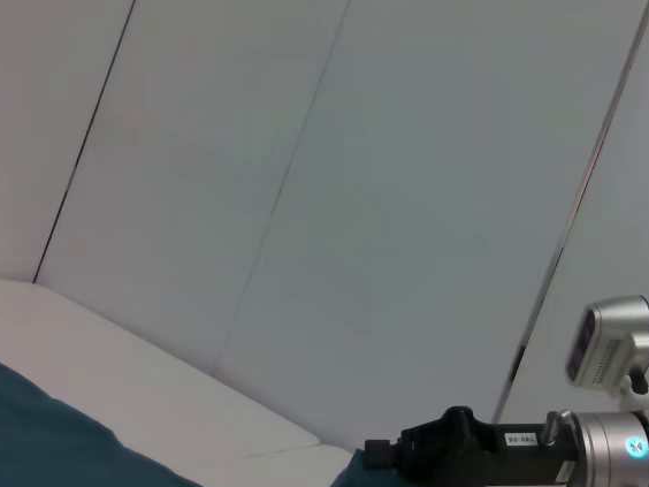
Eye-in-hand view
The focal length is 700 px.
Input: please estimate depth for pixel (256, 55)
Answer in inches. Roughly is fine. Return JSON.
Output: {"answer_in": 42}
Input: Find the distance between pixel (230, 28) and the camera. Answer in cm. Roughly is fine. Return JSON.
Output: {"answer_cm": 109}
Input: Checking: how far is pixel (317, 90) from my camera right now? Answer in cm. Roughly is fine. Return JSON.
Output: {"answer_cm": 101}
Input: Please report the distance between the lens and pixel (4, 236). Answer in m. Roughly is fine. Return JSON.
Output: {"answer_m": 1.10}
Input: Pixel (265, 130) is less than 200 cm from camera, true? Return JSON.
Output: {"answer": true}
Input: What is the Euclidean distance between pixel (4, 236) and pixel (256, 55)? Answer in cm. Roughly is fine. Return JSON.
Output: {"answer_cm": 49}
